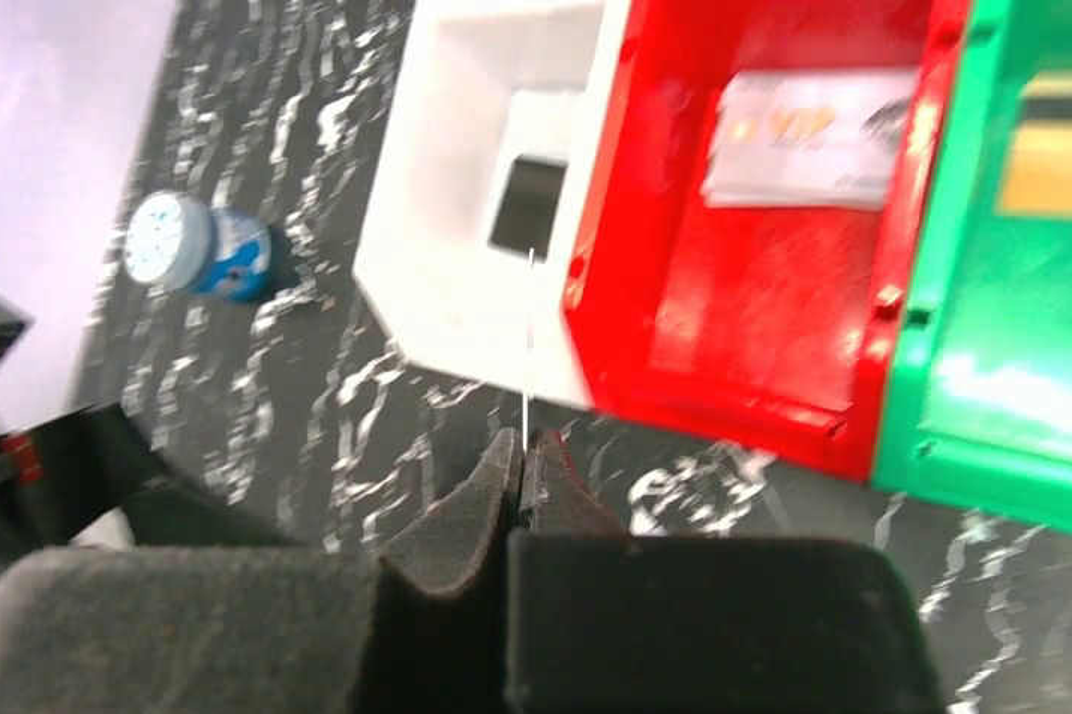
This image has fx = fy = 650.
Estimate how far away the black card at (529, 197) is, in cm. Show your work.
True span ≈ 5.5 cm
Endpoints: (516, 254), (539, 160)
Apparent span = √((539 − 516)² + (254 − 160)²) = 97 px
Depth = focal length × true span / apparent span = 650 × 5.5 / 97 = 36.9 cm
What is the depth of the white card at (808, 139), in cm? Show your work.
True span ≈ 6.1 cm
Endpoints: (807, 208), (810, 71)
Apparent span = √((810 − 807)² + (208 − 71)²) = 137 px
Depth = focal length × true span / apparent span = 650 × 6.1 / 137 = 28.9 cm
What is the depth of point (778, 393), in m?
0.287
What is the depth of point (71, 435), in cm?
28.6
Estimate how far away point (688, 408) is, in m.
0.272
